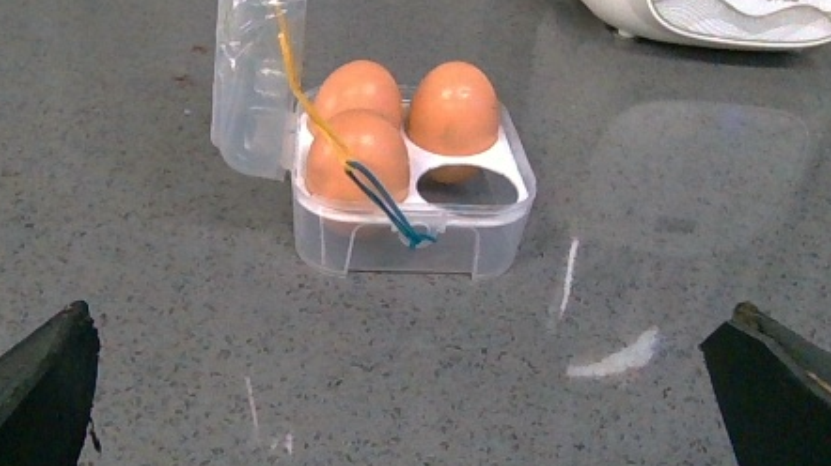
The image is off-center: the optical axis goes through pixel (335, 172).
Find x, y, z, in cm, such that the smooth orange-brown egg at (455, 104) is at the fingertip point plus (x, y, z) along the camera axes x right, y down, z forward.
(4.3, -5.1, 22.1)
